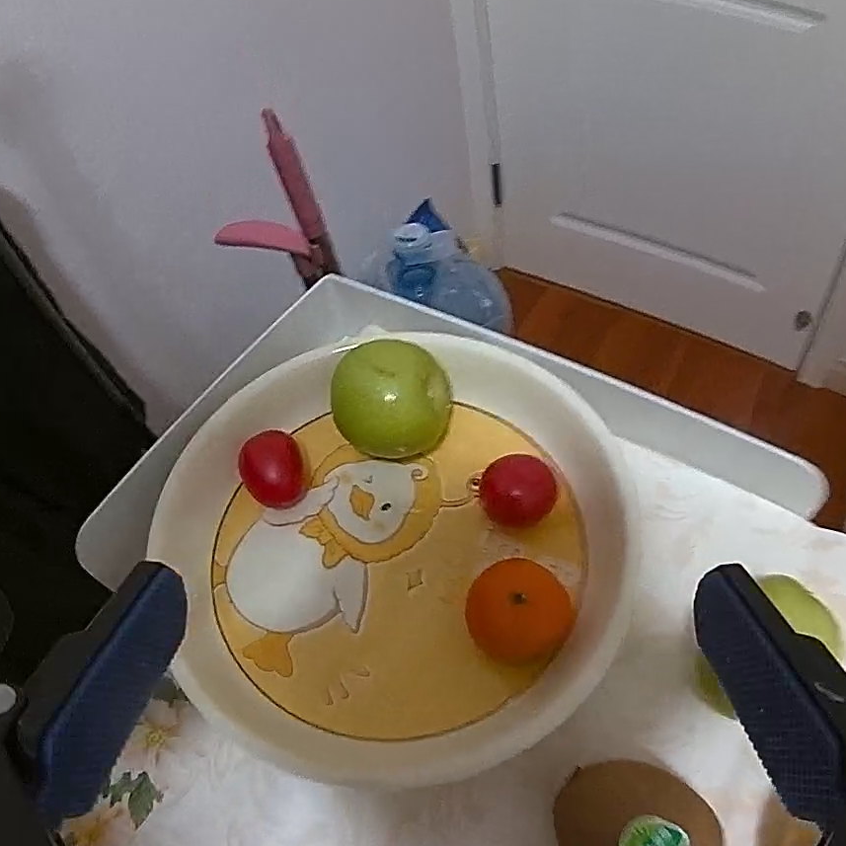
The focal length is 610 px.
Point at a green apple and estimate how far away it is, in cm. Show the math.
Pixel: (392, 404)
Edge pixels: (331, 398), (451, 398)
Size in pixels = 451 - 331 = 120 px
Physical size ~ 5.2 cm
Depth = focal length * physical size / size in pixels = 610 * 5.2 / 120 = 26.4 cm
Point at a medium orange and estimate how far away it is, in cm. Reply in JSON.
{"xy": [518, 604], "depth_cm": 20.1}
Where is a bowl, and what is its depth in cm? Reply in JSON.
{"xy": [298, 698], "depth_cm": 21.2}
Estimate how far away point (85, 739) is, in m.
0.063
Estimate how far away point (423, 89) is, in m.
1.034
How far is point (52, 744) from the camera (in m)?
0.056
